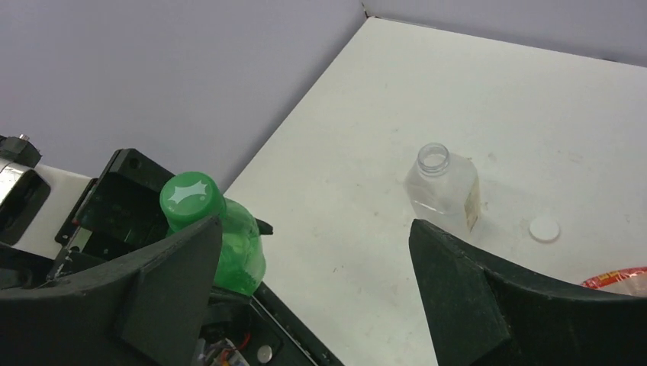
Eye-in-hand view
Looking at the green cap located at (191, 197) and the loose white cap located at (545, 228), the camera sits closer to the green cap.
